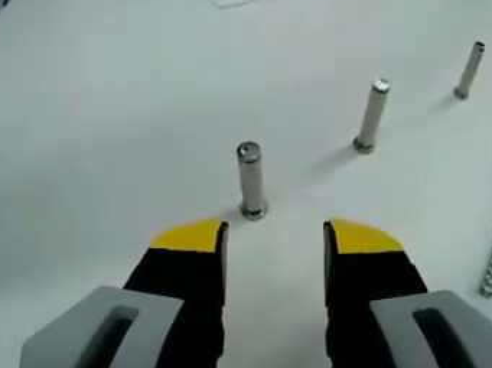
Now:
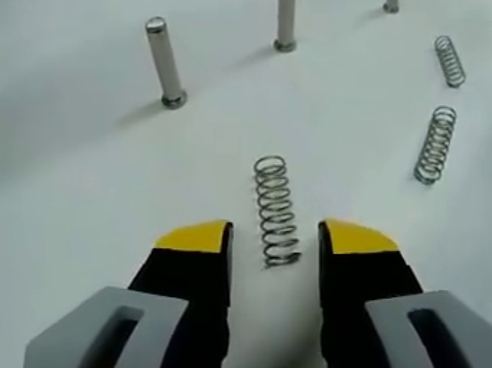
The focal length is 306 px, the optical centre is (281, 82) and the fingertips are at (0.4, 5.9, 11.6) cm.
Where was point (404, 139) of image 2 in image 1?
[471, 246]
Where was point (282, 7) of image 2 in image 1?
[369, 112]
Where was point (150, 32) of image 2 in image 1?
[243, 159]
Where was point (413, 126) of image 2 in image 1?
[479, 233]
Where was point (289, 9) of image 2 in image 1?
[376, 114]
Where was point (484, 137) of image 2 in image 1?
out of view
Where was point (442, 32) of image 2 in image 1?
out of view
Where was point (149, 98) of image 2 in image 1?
[223, 204]
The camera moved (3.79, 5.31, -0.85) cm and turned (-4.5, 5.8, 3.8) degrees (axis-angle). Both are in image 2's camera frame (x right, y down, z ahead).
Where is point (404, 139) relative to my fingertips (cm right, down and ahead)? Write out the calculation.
In image 1: (471, 246)
Lens distortion: too large to triangulate
Estimated depth ≈ 16.7 cm
Right of the camera ≈ 7.2 cm
Down from the camera ≈ 3.4 cm
From the fingertips = (right, down, depth) - fingertips = (7.2, 3.4, 16.7) - (0.4, 5.9, 11.6) = (6.8, -2.5, 5.1) cm
Between the fingers? no
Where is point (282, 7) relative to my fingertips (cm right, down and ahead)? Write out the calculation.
In image 1: (369, 112)
Lens distortion: small
Without the rotation = (369, 112) rotated by (4.5, -5.8, -3.8) degrees = (337, 83)
Shift in y = 83 - 7 = 76 px
Pixels from centre = 83 - 82 = 1 px
Depth = (focal length * move down - pixels from centre * move ahead) / shift = (306 * 5.31 - 1 * (-0.85)) / 76 = (1624.86 - (-0.85)) / 76 = 1625.71 / 76 = 21.4 cm
Right of the camera = (x - centre x) * depth / focal length = (282 - 281) * 21.4 / 306 = 0.1 cm
Down from the camera = (y - centre y) * depth / focal length = (7 - 82) * 21.4 / 306 = -5.2 cm
From the fingertips = (right, down, depth) - fingertips = (0.1, -5.2, 21.4) - (0.4, 5.9, 11.6) = (-0.3, -11.1, 9.8) cm
Between the fingers? no
